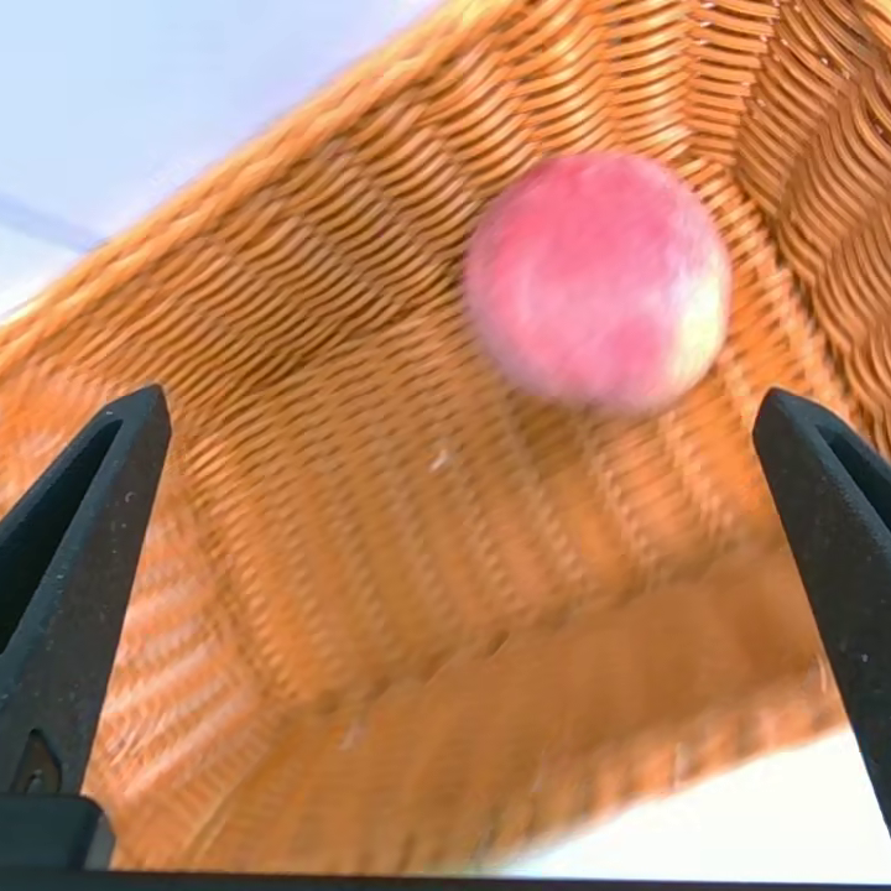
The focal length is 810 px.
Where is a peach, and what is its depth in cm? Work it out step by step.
Position in the image: (598, 279)
Opposite edges: (574, 405), (621, 152)
Size in the image = √((621 − 574)² + (405 − 152)²) = 257 px
Physical size ≈ 7.0 cm
Depth = focal length × physical size ÷ size in the image = 810 × 7.0 ÷ 257 = 22.1 cm
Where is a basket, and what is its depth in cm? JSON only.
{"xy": [334, 311], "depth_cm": 28.9}
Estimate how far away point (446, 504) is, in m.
0.291
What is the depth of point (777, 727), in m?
0.175
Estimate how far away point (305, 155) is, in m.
0.227
